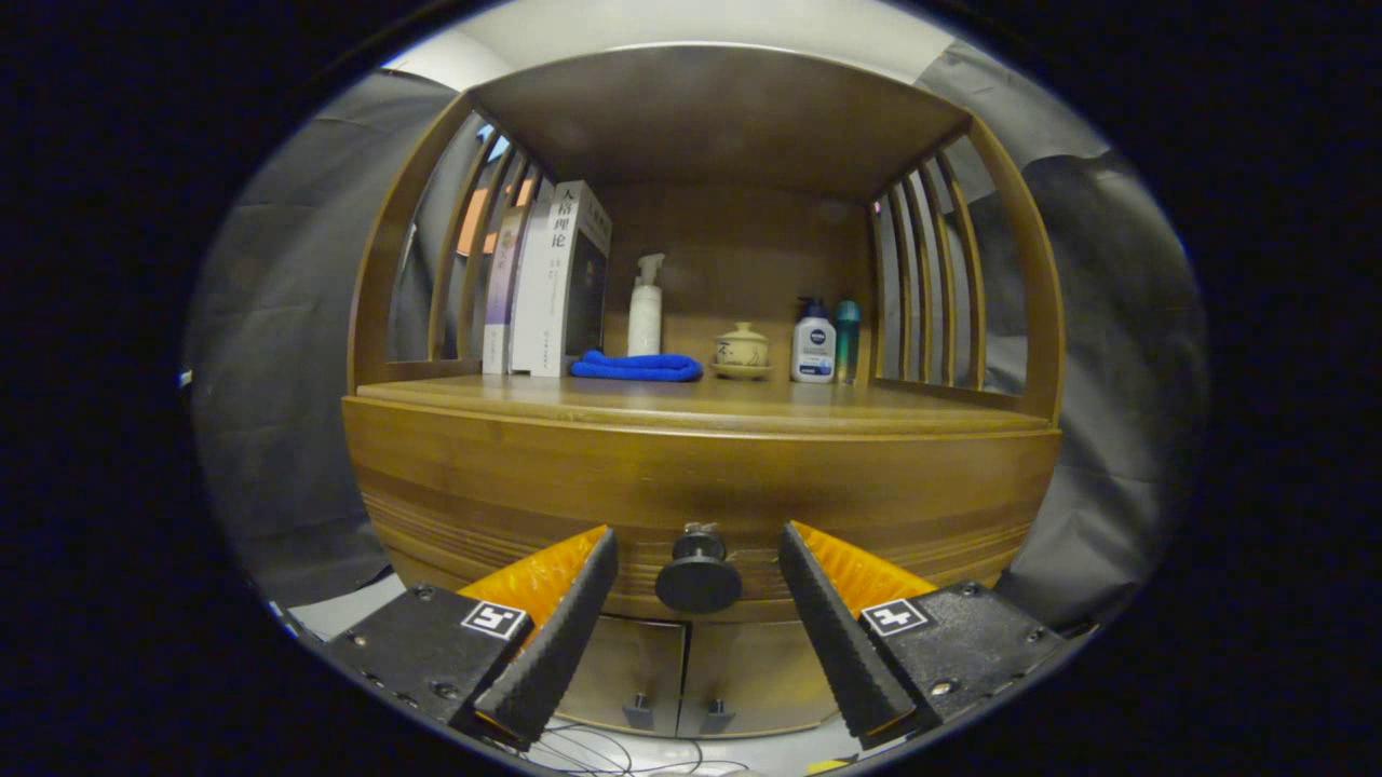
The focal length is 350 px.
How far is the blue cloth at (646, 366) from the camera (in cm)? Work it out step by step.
Physical size: about 13.7 cm
Opposite edges: (576, 363), (701, 370)
Size in the image = sqrt((701 - 576)^2 + (370 - 363)^2) = 125 px
Distance from the camera = focal length * physical size / size in the image = 350 * 13.7 / 125 = 38.4 cm
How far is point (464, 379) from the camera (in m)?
0.283
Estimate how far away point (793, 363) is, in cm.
49.3
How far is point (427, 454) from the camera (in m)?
0.158
